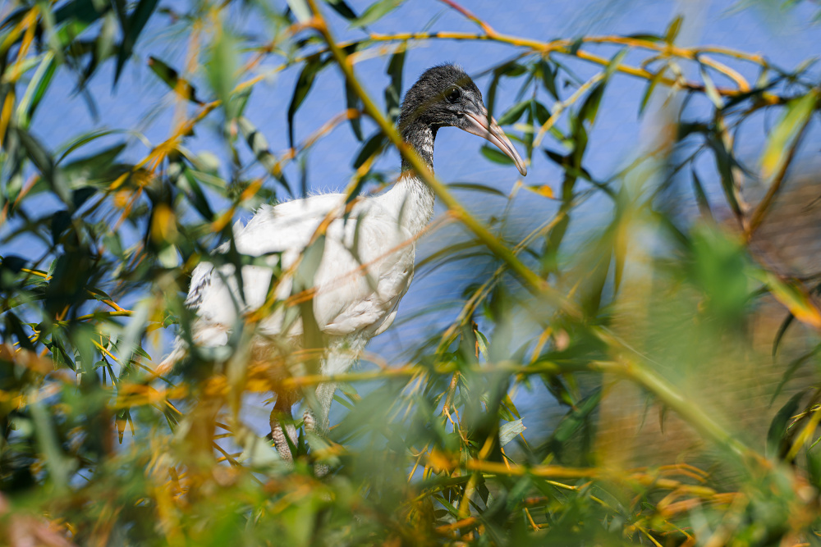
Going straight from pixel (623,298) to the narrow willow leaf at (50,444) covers 18.6 inches.
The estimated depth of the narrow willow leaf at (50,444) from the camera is 25.9 inches.
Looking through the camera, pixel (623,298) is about 28.6 inches away.
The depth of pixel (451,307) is 32.5 inches.
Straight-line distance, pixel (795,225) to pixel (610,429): 9.7 inches.
